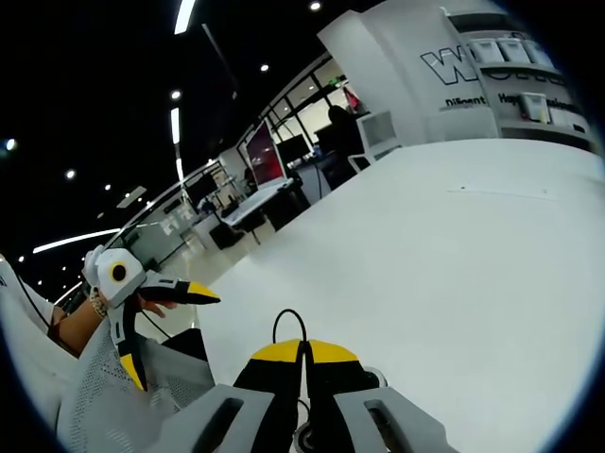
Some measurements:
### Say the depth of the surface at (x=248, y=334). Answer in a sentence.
The surface at (x=248, y=334) is at a depth of 11.2 in.

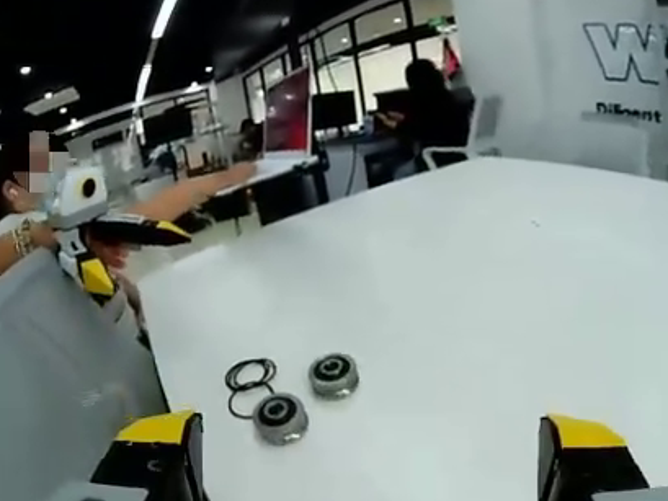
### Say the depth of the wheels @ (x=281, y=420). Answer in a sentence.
The wheels @ (x=281, y=420) is at a depth of 9.0 in.

